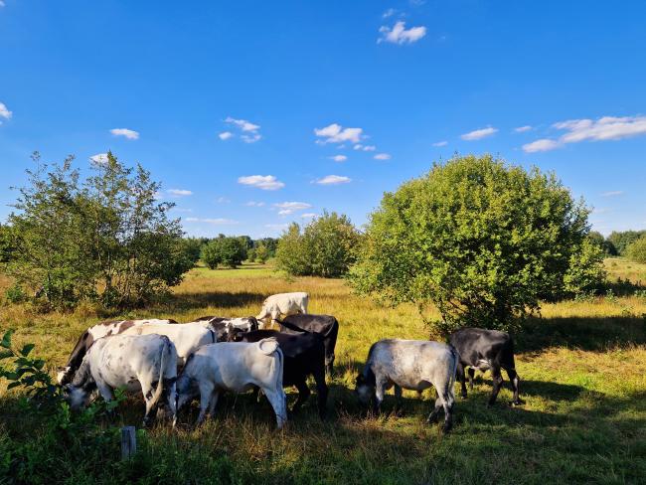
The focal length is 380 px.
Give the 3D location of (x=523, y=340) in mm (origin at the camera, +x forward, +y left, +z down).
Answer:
(13242, -7061, 3451)

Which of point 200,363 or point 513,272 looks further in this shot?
point 513,272

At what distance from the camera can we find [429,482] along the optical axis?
457 centimetres

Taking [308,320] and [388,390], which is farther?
[308,320]

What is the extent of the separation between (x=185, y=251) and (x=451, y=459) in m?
17.5

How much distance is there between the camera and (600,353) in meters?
11.9

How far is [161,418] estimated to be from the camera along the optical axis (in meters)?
6.09

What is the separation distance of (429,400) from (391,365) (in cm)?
173

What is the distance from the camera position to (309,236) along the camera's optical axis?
45906 millimetres

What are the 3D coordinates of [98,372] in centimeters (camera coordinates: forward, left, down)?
(653, 389, 225)

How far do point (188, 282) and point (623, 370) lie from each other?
2816 cm

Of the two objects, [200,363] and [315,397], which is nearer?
[200,363]

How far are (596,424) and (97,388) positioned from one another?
9.10 m

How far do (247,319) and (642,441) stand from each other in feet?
27.1

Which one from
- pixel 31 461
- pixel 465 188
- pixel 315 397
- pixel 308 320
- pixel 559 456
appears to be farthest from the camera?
pixel 465 188

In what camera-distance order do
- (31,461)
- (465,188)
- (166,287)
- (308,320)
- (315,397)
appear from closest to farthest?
1. (31,461)
2. (315,397)
3. (308,320)
4. (465,188)
5. (166,287)

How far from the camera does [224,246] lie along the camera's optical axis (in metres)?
65.9

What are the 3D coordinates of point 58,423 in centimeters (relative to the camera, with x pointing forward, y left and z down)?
(430, 304, 208)

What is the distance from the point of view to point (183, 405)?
21.8 ft

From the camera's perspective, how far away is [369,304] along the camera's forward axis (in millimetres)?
19578

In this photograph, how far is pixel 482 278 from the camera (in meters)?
10.9

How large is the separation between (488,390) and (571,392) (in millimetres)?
1892

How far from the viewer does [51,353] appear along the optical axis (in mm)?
10133
